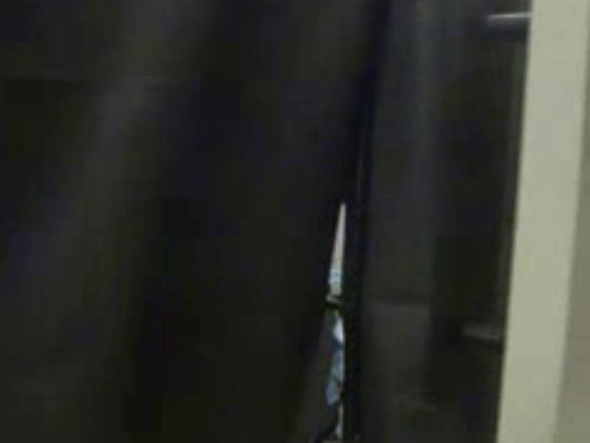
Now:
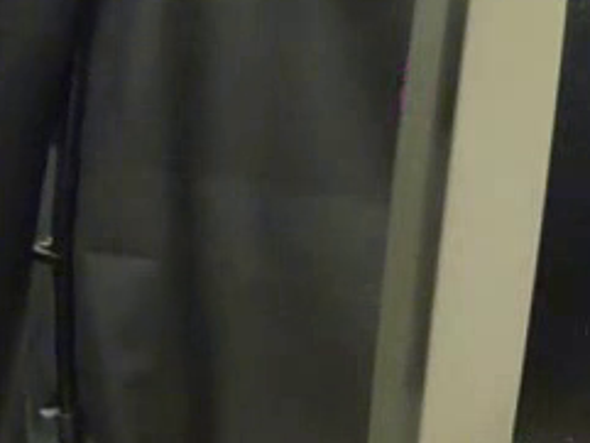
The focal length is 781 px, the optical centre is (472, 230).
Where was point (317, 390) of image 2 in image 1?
hidden
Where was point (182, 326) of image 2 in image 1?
[464, 366]
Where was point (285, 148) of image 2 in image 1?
hidden
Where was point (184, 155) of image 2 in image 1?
[467, 209]
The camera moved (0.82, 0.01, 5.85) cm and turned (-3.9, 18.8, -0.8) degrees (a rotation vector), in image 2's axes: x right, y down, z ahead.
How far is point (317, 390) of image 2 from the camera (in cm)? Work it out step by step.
In image 1: hidden, so can't triangulate
Depth by eye: about 73.6 cm
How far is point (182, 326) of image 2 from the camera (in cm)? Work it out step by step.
In image 1: (464, 366)
Lens distortion: too large to triangulate
Depth by eye: about 73.0 cm
